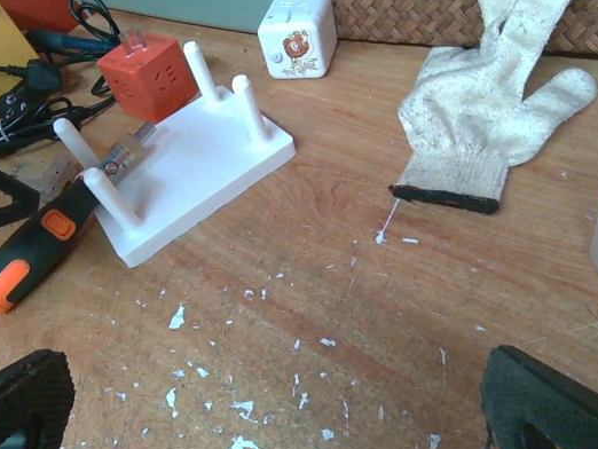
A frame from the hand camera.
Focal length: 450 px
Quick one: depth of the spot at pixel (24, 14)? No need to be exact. 61 cm
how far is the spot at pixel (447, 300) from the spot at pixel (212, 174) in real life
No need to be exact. 19 cm
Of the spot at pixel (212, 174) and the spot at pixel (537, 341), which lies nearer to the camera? the spot at pixel (537, 341)
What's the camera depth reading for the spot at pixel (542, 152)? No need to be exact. 31 cm
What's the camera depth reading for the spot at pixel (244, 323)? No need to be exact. 28 cm
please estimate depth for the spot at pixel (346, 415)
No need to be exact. 23 cm
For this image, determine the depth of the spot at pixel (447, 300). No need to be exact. 26 cm
